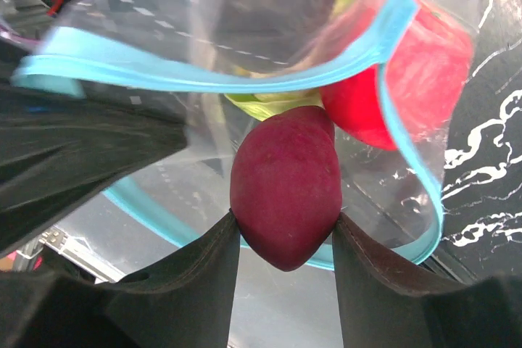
1. Locate a dark maroon fruit with one point.
(286, 185)
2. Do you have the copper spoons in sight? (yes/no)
No.
